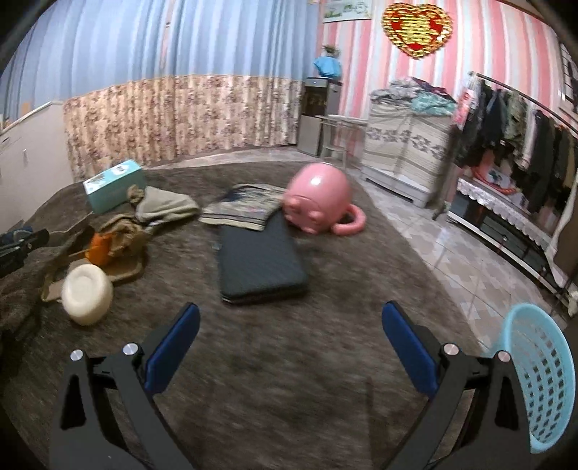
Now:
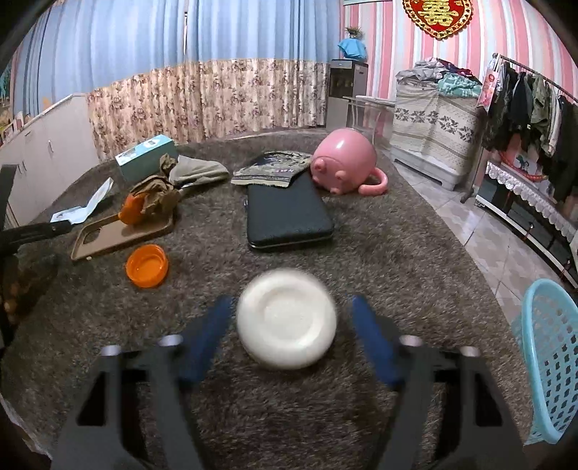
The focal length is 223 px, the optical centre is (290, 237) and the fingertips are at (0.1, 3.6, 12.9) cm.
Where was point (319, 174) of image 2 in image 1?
[293, 213]
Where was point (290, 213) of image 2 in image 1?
[262, 263]
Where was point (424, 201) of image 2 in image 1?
[398, 233]
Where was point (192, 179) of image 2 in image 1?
[160, 216]
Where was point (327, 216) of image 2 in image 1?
[301, 266]
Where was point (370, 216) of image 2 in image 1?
[345, 259]
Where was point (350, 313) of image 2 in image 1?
[327, 368]
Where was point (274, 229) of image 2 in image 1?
[247, 281]
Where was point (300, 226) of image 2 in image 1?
[273, 278]
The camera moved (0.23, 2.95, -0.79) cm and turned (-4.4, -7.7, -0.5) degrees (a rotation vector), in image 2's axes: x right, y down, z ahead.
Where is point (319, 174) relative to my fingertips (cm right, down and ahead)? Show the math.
In image 1: (293, 213)
Lens distortion: too large to triangulate
Depth by eye ≈ 26.5 cm
Right of the camera ≈ 3.6 cm
Down from the camera ≈ -7.8 cm
Offset = (right, down, depth) - fingertips = (3.6, -7.8, 26.5) - (0.1, 3.6, 12.9) = (3.5, -11.4, 13.6) cm
If I closed now, would that point be between the fingertips? no
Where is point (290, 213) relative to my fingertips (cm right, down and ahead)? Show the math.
In image 1: (262, 263)
Lens distortion: small
With the camera's turn undone = (262, 263) rotated by (4.4, 7.7, 0.5) degrees = (292, 245)
Shift in y = 245 - 213 = 32 px
Pixels from centre = 245 - 237 = 8 px
Depth = (focal length * move down - pixels from centre * move ahead) / shift = (223 * 2.95 - 8 * (-0.79)) / 32 = (657.85 - (-6.32)) / 32 = 664.17 / 32 = 20.8 cm
Right of the camera = (x - centre x) * depth / focal length = (290 - 290) * 20.8 / 223 = 0.0 cm
Down from the camera = (y - centre y) * depth / focal length = (213 - 237) * 20.8 / 223 = -2.2 cm
Offset = (right, down, depth) - fingertips = (0.0, -2.2, 20.8) - (0.1, 3.6, 12.9) = (-0.1, -5.8, 7.9) cm
If I closed now, would that point be between the fingertips? no
